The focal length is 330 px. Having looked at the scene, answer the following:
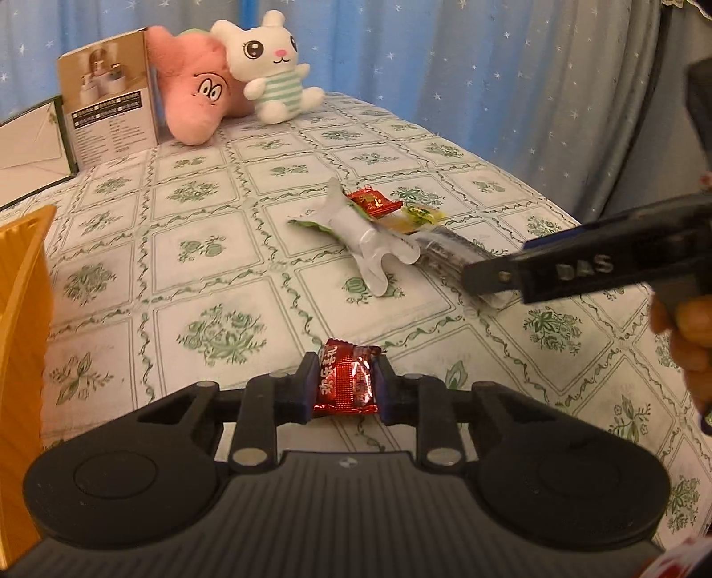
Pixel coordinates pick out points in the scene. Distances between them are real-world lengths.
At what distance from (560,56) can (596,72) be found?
12.5 centimetres

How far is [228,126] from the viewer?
0.435m

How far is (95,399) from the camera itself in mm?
141

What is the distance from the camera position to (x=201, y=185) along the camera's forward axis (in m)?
0.301

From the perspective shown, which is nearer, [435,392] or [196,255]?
[435,392]

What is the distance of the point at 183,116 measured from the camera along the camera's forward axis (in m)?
0.357

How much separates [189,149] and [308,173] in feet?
0.611

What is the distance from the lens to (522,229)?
28.4 centimetres

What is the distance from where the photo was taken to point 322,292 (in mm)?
212

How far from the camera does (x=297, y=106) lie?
17.53 inches

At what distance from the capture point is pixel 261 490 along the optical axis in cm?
5.0

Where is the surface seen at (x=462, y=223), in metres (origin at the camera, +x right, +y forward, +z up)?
(0.103, 0.283, 0.052)

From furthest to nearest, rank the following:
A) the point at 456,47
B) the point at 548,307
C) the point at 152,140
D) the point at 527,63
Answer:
the point at 527,63
the point at 456,47
the point at 152,140
the point at 548,307

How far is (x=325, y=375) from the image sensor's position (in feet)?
0.468

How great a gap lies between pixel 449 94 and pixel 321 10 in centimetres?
38.1

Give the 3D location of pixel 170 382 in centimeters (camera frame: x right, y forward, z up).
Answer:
(-9.7, 15.7, -5.5)

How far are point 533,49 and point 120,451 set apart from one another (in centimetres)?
107.7

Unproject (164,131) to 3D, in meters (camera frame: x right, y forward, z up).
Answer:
(-0.281, 0.418, 0.230)

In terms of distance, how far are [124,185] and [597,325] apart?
1.585ft

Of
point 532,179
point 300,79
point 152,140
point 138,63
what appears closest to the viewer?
point 138,63

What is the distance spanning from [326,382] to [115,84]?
18.36 inches

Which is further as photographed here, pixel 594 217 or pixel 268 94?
pixel 594 217

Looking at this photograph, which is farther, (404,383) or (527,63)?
(527,63)
